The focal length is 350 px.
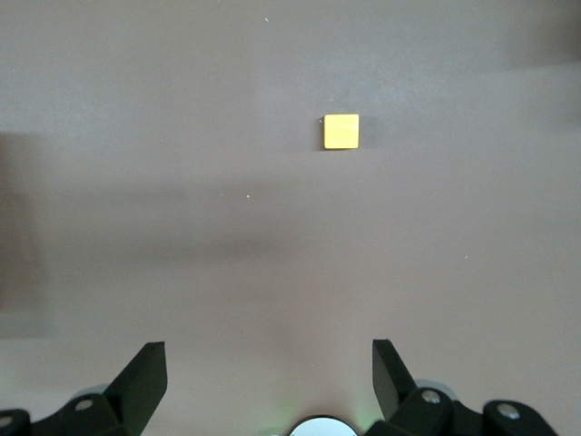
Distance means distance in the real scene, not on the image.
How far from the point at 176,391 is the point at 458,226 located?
63.2 cm

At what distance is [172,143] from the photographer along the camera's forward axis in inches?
23.11

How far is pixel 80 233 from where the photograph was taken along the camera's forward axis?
2.082 feet

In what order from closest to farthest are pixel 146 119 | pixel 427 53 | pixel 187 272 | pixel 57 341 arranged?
pixel 427 53 → pixel 146 119 → pixel 187 272 → pixel 57 341

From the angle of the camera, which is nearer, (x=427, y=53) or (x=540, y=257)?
(x=427, y=53)

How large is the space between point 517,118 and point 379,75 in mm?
231

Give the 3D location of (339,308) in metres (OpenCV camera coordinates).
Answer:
(0.087, 0.164, 0.647)

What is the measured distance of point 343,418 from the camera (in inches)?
27.87

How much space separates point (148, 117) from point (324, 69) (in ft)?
0.97

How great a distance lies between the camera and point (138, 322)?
0.68m

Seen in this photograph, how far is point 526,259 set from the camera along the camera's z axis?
0.61m

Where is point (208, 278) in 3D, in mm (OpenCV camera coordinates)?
(-155, 108, 645)

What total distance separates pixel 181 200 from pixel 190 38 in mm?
260

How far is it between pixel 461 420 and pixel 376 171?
0.51 m

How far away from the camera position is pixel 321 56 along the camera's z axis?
54.3cm

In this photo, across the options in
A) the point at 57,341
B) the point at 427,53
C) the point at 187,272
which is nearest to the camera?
the point at 427,53

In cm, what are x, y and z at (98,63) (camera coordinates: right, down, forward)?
(-31.2, -25.2, 56.0)

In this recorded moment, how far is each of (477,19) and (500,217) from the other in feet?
1.03

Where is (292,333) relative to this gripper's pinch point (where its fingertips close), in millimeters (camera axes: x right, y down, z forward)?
(11, 157, 501)

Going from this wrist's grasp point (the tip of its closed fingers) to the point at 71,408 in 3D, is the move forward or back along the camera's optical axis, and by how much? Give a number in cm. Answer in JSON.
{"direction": "back", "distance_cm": 6.3}

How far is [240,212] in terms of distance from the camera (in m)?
0.61

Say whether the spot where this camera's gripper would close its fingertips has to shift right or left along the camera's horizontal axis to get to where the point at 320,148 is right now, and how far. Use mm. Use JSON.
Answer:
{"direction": "right", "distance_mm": 57}

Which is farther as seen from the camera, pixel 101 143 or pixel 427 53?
pixel 101 143

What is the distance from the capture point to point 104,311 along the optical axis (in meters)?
0.67

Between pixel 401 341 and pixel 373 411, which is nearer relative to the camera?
pixel 401 341

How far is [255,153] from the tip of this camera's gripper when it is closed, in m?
0.46

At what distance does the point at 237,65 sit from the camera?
0.55 metres
